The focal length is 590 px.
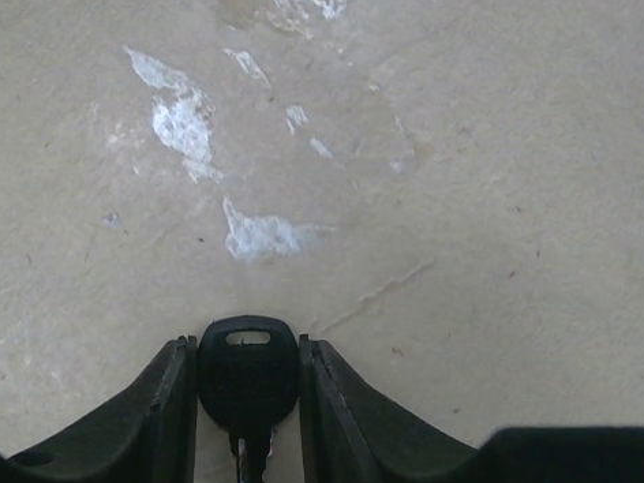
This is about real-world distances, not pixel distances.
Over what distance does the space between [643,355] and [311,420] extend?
98 mm

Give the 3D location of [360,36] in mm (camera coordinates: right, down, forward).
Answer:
(10, -55, 159)

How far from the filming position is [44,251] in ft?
0.499

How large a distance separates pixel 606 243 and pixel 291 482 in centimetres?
10.4

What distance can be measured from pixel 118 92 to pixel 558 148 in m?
0.118

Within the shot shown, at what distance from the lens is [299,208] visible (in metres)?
0.157

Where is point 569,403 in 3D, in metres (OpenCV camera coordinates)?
(0.064, 0.042, 0.162)

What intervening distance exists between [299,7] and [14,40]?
0.078m

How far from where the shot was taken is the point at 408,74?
160 millimetres

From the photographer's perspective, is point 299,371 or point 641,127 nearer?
point 299,371

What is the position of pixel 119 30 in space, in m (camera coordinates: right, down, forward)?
(-0.055, -0.057, 0.154)

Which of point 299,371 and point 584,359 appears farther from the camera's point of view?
point 584,359

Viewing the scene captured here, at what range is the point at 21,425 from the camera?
152 mm

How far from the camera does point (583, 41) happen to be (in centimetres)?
16.3

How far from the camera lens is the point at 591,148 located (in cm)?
16.3

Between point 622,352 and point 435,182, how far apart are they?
6.6 cm

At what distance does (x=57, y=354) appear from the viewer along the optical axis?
15.2cm

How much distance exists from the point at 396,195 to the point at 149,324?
0.074 metres

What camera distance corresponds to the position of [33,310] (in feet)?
0.499

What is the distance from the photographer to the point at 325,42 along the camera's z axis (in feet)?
0.518
